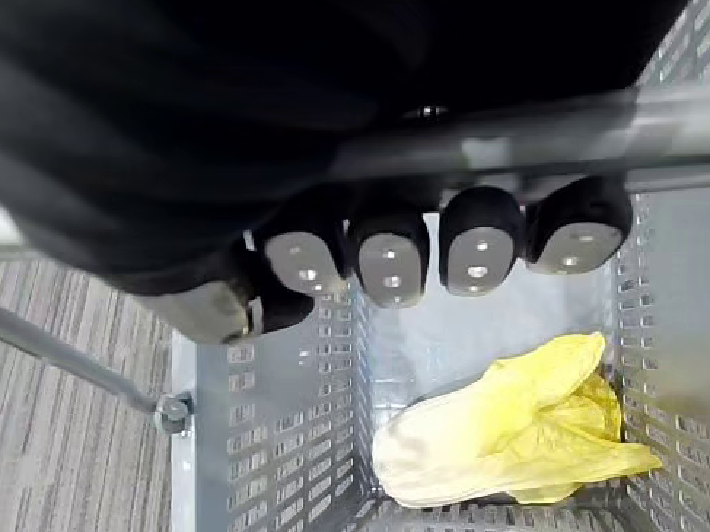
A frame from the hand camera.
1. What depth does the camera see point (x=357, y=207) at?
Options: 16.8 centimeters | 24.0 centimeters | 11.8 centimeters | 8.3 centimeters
8.3 centimeters
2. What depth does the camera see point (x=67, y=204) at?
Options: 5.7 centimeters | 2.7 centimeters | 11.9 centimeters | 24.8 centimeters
5.7 centimeters
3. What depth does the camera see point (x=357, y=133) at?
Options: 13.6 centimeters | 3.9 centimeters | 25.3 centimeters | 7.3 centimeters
7.3 centimeters
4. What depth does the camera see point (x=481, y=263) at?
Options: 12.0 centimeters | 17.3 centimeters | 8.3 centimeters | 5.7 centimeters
8.3 centimeters
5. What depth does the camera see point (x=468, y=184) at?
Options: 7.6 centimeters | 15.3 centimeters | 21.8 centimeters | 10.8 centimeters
7.6 centimeters
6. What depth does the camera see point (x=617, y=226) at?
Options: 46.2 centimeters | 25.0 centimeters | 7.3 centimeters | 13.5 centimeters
7.3 centimeters
